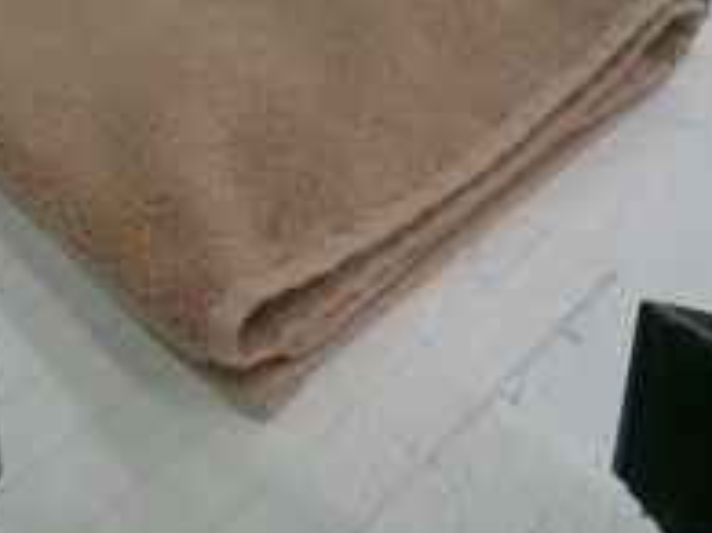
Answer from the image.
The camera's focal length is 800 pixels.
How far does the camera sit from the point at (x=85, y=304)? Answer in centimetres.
19.2
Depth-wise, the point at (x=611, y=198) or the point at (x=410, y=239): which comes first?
point at (x=410, y=239)
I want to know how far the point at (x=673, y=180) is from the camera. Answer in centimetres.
23.0
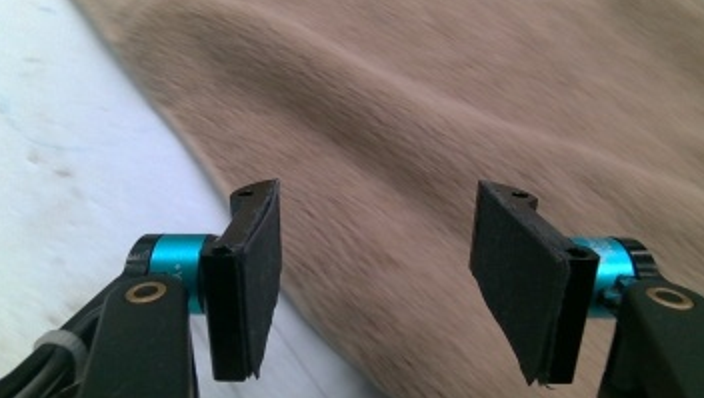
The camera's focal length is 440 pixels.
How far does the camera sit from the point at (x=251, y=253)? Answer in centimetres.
7.6
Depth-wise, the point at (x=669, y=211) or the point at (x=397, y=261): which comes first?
point at (x=397, y=261)
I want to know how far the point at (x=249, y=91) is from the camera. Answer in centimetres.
18.7
